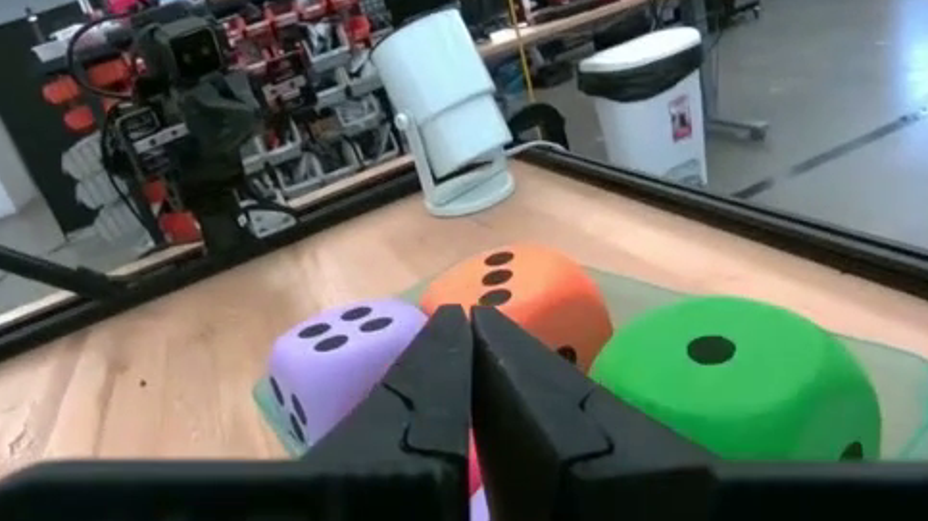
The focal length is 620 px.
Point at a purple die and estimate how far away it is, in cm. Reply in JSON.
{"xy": [337, 352], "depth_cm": 29.2}
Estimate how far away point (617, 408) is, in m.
0.068
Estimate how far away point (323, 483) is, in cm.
3.4
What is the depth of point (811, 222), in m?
0.416
